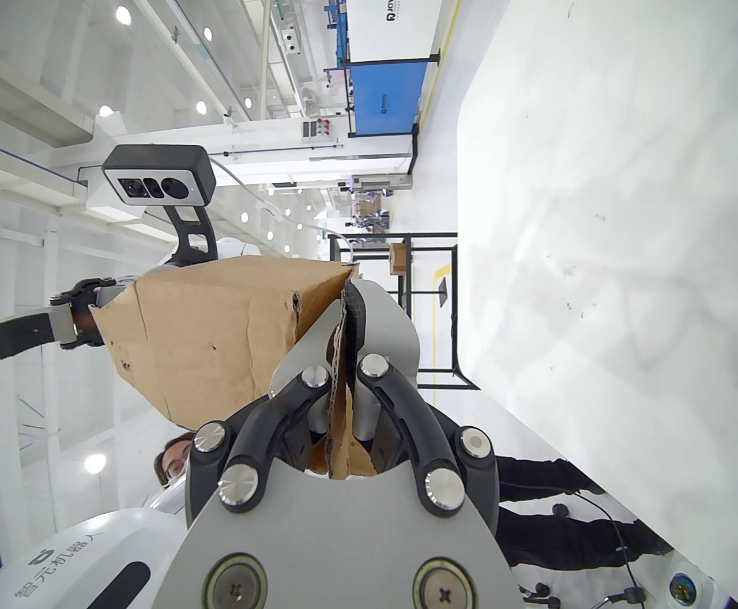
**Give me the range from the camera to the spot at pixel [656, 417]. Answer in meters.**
roughly 0.19 m

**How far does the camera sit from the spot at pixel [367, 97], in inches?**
roughly 130 in

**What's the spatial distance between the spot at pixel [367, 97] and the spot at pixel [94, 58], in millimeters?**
roughly 3028 mm

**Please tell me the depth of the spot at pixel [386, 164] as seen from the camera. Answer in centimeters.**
roughly 397 cm

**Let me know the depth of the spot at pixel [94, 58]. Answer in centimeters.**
roughly 262 cm

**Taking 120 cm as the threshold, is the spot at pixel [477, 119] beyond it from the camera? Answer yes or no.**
no

